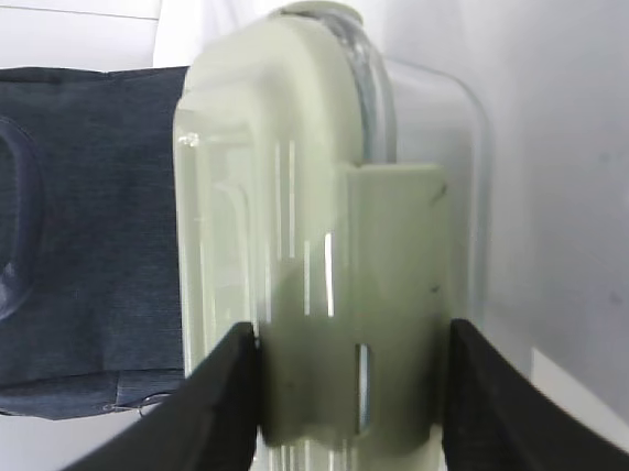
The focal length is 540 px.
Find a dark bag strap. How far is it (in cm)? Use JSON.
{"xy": [18, 272], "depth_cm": 27.4}
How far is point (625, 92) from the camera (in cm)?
9.7
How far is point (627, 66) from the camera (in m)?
0.096
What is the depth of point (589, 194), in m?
0.106
